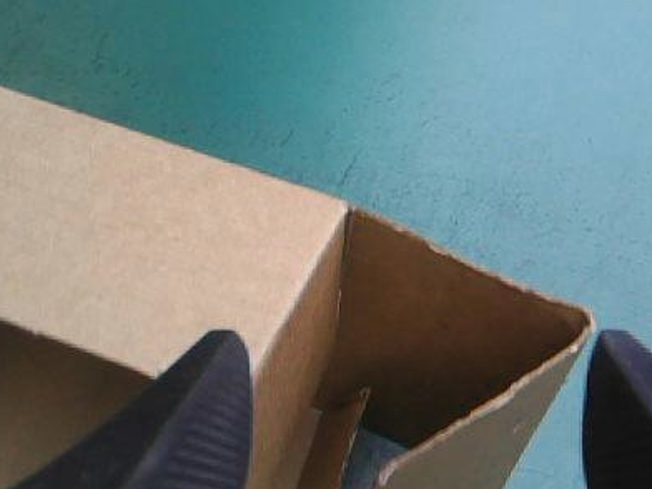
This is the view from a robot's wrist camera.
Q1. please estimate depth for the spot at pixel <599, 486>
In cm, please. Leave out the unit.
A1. 11.3

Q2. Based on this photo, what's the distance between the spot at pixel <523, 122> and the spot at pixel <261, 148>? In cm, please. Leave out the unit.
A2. 17.9

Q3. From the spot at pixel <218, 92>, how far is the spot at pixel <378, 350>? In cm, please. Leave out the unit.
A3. 24.1

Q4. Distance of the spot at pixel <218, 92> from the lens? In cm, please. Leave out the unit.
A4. 55.6

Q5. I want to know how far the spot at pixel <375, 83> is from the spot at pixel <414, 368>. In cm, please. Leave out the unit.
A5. 24.0

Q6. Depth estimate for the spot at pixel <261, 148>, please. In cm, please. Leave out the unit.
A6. 53.8

